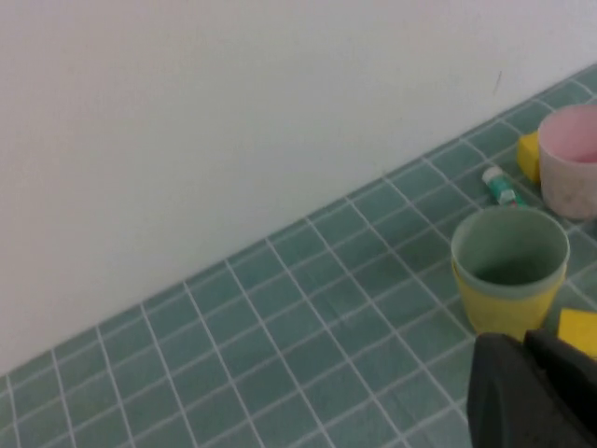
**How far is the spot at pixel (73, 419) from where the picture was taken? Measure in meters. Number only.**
0.529

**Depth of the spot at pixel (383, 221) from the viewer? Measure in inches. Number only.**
23.7

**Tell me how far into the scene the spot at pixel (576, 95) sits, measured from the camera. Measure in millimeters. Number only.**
655

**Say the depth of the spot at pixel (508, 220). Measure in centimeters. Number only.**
44.0

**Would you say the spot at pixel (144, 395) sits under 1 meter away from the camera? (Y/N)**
Y

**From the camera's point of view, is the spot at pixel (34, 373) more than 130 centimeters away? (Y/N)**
N

